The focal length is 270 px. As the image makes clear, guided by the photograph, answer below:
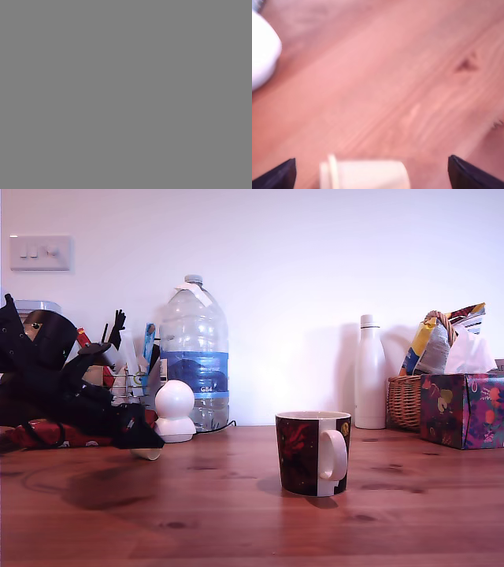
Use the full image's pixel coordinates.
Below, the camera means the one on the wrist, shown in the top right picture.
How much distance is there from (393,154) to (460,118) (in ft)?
0.173

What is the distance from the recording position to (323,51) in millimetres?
238

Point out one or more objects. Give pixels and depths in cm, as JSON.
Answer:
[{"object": "table", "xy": [418, 65], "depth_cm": 22.1}]

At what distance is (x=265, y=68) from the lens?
204 millimetres

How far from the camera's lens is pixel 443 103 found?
195mm

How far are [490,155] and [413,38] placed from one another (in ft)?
0.399

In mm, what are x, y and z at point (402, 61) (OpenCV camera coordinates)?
(20, -27, 225)

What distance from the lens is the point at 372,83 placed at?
0.689ft

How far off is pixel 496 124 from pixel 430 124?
0.041 metres

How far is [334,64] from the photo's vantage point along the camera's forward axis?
22.6cm

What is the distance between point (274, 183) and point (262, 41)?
13.4cm

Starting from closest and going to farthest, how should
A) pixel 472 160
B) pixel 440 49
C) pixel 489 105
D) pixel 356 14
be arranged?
1. pixel 472 160
2. pixel 489 105
3. pixel 440 49
4. pixel 356 14

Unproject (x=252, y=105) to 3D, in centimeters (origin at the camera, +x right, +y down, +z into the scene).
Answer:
(-9.4, 0.9, 20.0)

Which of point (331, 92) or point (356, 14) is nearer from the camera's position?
point (331, 92)

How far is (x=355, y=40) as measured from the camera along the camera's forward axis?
0.246 m

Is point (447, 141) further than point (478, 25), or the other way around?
point (478, 25)

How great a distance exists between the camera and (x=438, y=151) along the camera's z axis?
0.557 ft

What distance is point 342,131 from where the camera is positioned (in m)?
0.182
